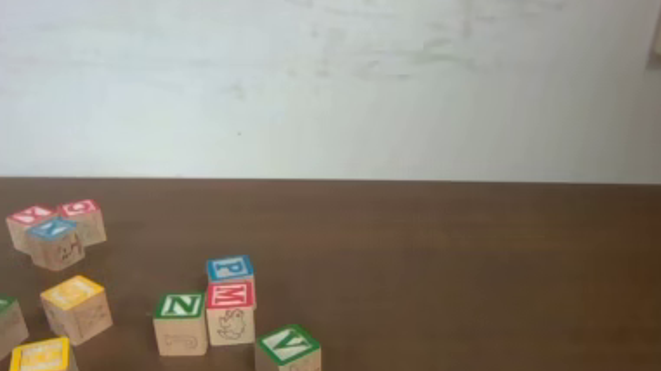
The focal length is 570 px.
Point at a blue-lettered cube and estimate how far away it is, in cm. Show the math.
Pixel: (56, 248)
Edges: (48, 221), (61, 270)
Size in pixels = √((61 - 48)² + (270 - 221)²) = 51 px
Physical size ≈ 4.1 cm
Distance from the camera = focal length · physical size / size in pixels = 570 · 4.1 / 51 = 45.8 cm
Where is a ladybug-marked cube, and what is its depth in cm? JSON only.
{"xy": [288, 351], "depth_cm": 32.8}
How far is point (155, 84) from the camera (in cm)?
57.7
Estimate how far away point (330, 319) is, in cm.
40.6
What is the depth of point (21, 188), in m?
0.596
